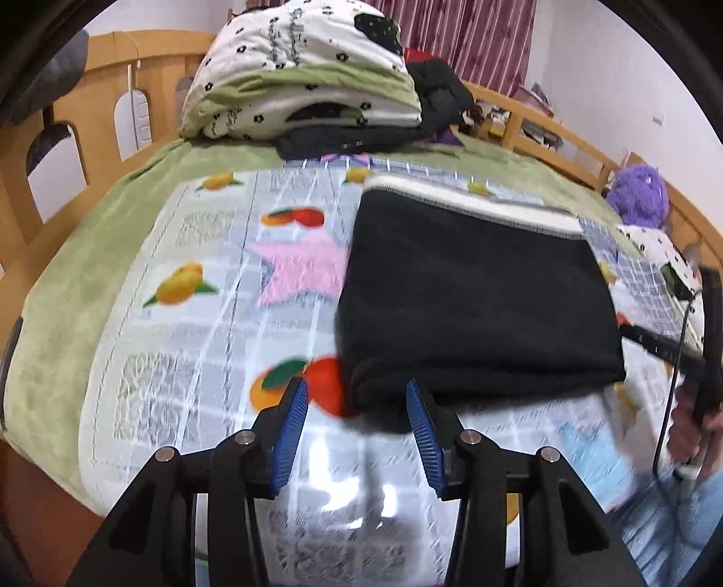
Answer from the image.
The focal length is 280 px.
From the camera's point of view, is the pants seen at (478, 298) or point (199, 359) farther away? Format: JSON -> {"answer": "pants seen at (478, 298)"}
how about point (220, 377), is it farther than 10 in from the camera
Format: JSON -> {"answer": false}
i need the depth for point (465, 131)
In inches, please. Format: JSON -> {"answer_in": 61.5}
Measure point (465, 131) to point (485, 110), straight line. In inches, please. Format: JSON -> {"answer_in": 9.3}
